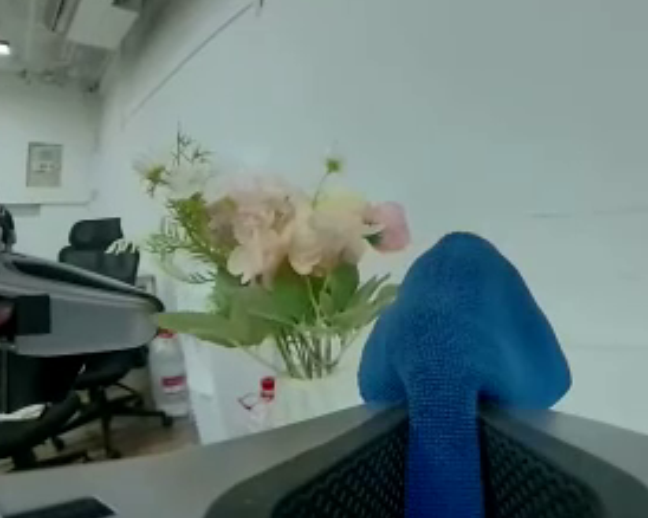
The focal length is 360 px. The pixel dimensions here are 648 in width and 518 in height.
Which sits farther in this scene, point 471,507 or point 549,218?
point 549,218

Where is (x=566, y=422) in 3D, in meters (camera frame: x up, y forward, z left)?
(-0.044, 0.073, -0.057)

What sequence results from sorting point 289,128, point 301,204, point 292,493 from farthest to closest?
point 289,128
point 301,204
point 292,493

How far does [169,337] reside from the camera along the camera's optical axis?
7.587 ft

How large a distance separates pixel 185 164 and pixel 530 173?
735 millimetres

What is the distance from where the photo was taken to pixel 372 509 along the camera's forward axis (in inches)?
3.22

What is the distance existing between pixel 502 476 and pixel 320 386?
155 millimetres

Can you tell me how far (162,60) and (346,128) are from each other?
2352 millimetres

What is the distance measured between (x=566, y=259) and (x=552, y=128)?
1.007 feet

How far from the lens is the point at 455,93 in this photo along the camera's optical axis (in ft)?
2.771

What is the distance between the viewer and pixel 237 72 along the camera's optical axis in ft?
5.793

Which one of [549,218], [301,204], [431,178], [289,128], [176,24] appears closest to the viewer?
[301,204]

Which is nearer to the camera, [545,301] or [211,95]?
[545,301]

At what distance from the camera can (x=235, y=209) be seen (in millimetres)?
219

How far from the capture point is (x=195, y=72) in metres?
2.194

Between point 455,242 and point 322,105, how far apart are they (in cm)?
127.3

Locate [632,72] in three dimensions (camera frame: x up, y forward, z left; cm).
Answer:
(39.8, 49.3, -61.6)

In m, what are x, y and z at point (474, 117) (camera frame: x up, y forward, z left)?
(0.365, 0.807, -0.364)

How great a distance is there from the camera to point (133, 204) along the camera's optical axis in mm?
3262

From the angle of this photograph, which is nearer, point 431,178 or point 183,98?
point 431,178

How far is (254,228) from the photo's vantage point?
20.9cm

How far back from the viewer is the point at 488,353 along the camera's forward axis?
0.096 metres

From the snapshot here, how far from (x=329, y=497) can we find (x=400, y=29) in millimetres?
1195
